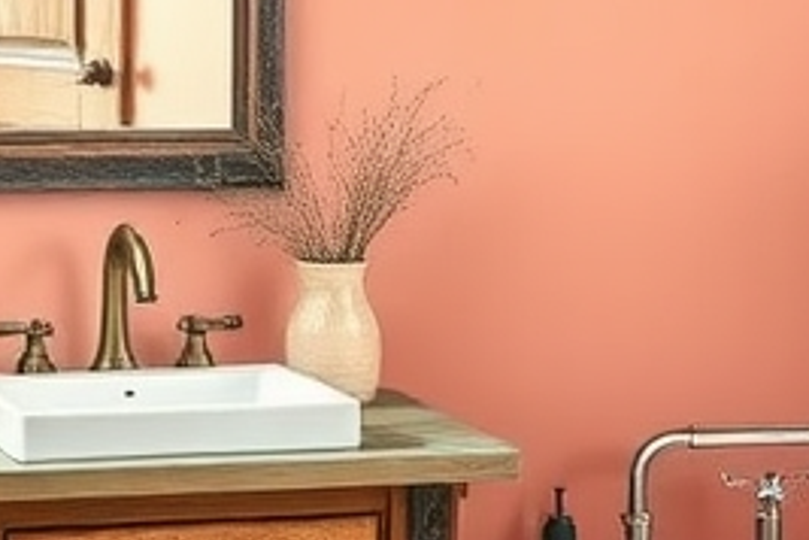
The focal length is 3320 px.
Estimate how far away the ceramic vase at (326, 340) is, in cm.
441.4
